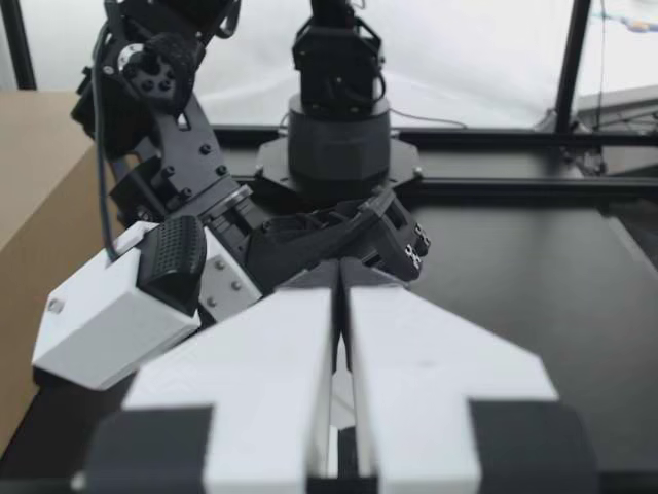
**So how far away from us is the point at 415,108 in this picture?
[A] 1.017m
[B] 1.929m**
A

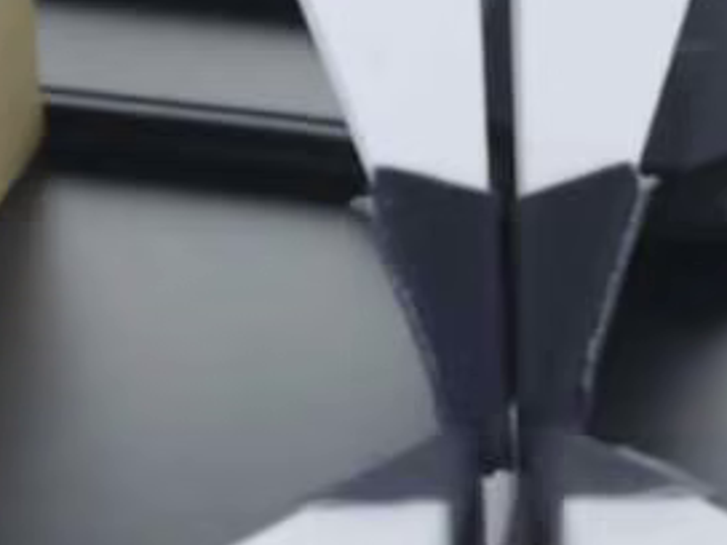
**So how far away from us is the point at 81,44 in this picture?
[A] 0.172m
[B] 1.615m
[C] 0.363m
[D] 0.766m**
D

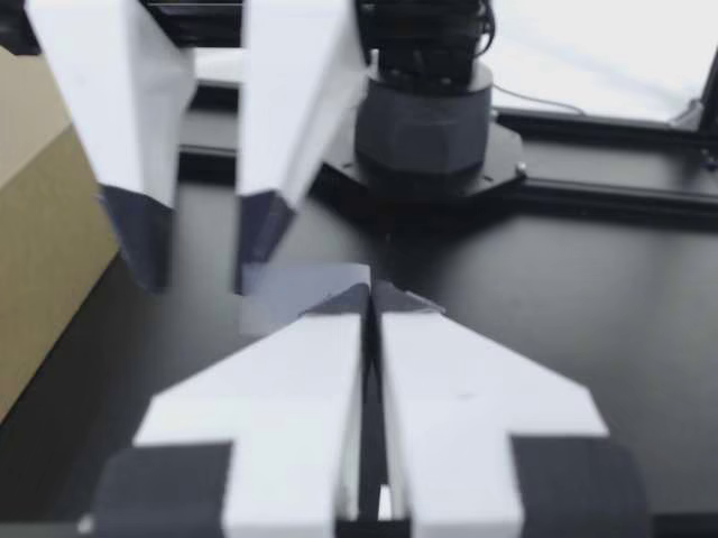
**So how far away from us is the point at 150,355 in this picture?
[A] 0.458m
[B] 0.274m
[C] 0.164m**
A

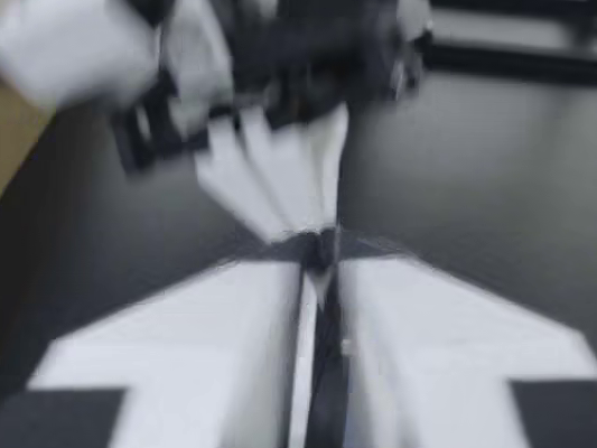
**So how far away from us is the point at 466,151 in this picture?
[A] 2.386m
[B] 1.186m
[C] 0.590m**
C

